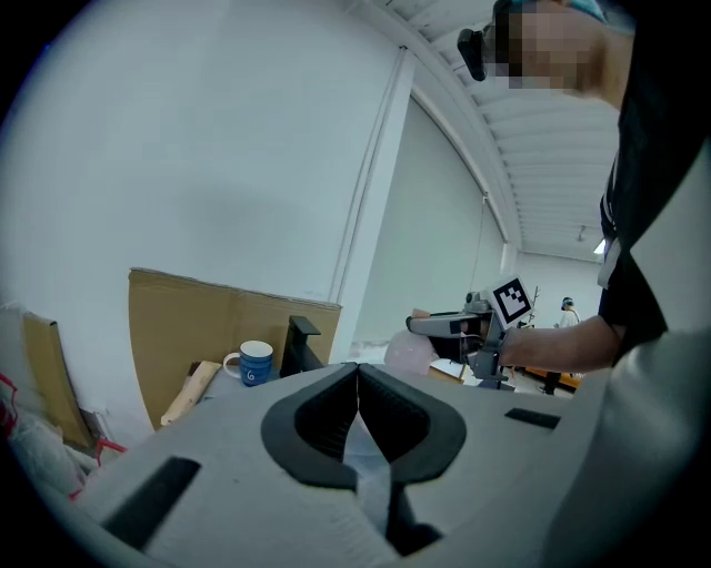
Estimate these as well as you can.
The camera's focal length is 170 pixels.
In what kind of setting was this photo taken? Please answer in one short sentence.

The photo was taken indoors, in a large room with pale walls and a high white ceiling.

Please tell me the depth of pixel (452, 266) as seen from the camera. In millimeters, please. Format: JSON

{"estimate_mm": 1406}

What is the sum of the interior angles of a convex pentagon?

540 degrees

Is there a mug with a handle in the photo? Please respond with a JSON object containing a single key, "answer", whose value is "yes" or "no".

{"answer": "yes"}

Which one is farther, camera-wise: pixel (474, 225) or pixel (392, 306)? Format: JSON

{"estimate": "pixel (474, 225)"}

What depth does the camera see the spot seen at (406, 353) at (millimeters)? Format: JSON

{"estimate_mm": 253}

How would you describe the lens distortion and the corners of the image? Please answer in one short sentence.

The image has strong wide-angle, fisheye-like distortion, and its corners are dark.

